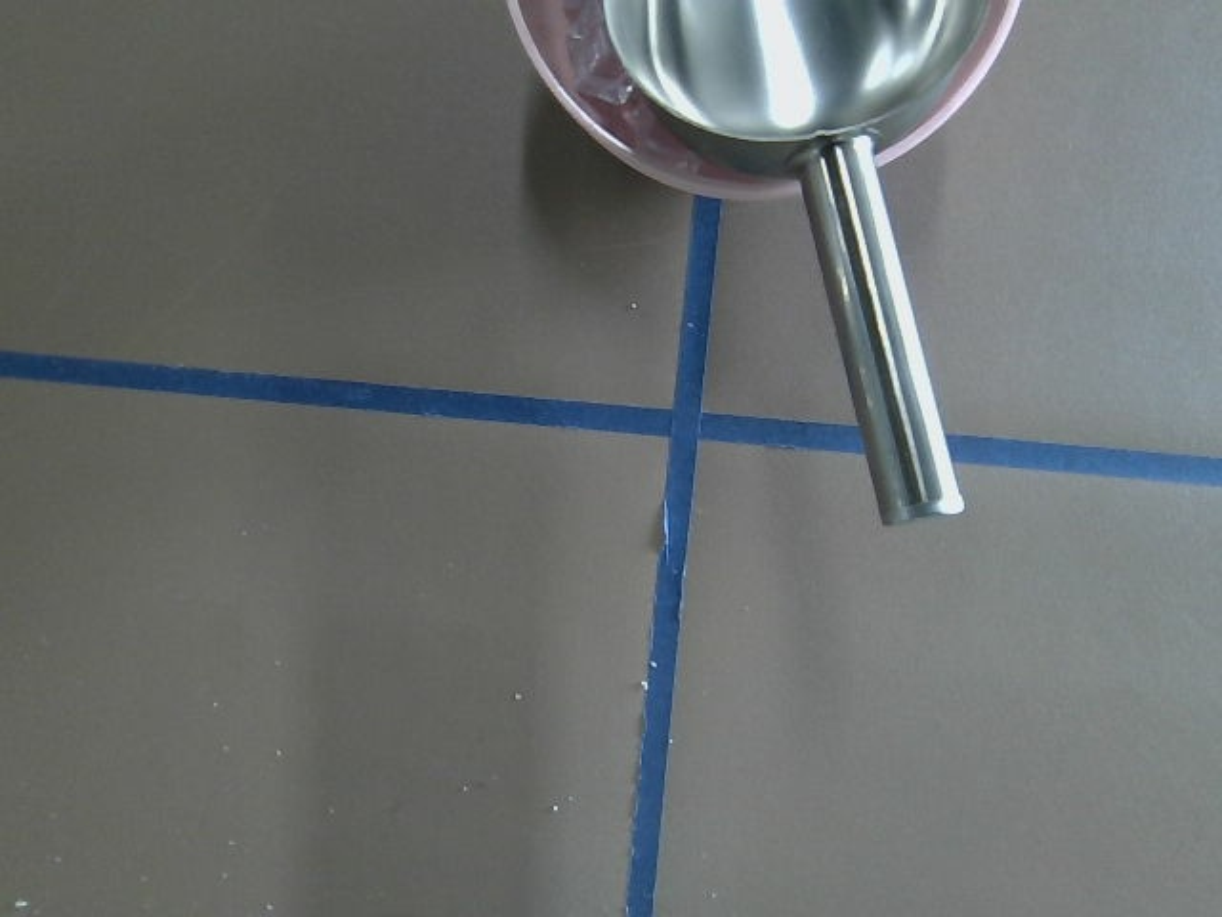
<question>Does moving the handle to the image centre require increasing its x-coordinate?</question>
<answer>no</answer>
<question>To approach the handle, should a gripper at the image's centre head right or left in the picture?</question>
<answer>right</answer>
